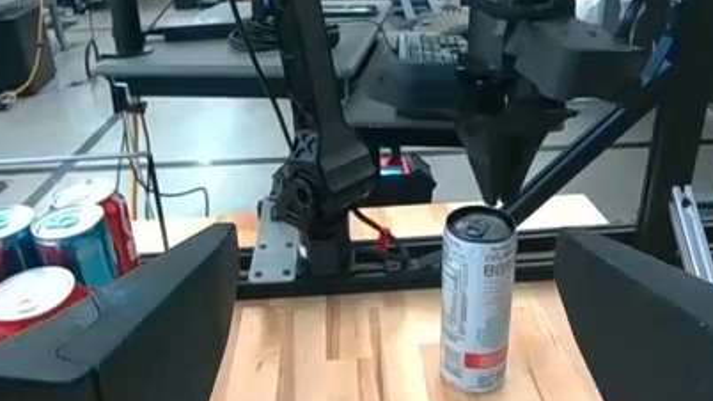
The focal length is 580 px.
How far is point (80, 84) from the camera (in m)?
4.203
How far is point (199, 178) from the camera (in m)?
2.801
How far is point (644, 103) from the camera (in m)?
0.547
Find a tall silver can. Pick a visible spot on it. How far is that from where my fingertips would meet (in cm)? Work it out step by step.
Where the fingertips would meet: pixel (398, 249), depth ≈ 11.0 cm
Tall silver can: pixel (477, 302), depth ≈ 44.5 cm
Ahead = object depth - fingertip depth = 44.5 - 11.0 = 33.5 cm
Right of the fingertips ≈ 9.2 cm
Down from the fingertips ≈ 10.0 cm
Total distance = sqrt(ahead^2 + right^2 + down^2) = sqrt(33.5^2 + 9.2^2 + 10.0^2) = 36.2 cm
